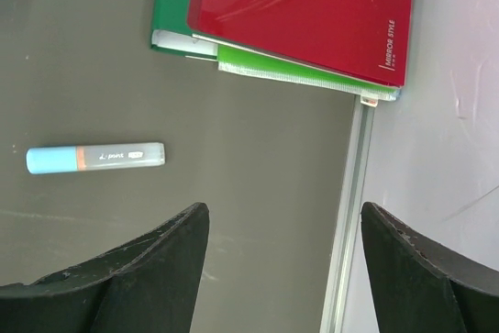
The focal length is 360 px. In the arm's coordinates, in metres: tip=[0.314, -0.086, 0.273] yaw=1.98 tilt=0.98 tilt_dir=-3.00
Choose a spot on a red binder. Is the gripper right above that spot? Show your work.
Red binder: at (321, 3)
Where the gripper would land: (200, 192)
Offset right in the picture ~ 0.110 m
Offset up in the picture ~ 0.198 m
Picture right, in the arm's axes = (cos(yaw), sin(yaw)) = (cos(1.98), sin(1.98)) = (-0.398, 0.917)
Picture up, in the arm's axes = (-sin(yaw), cos(yaw)) = (-0.917, -0.398)
Move = offset right * picture right + offset up * picture up = 0.110 * (-0.398, 0.917) + 0.198 * (-0.917, -0.398) = (-0.225, 0.022) m
New position = tip + move = (0.314, -0.086) + (-0.225, 0.022) = (0.089, -0.064) m
Length of the move = sqrt((-0.225)**2 + 0.022**2) = 0.226 m
Lined up (within 0.02 m)? 0.226 >= 0.02, so no
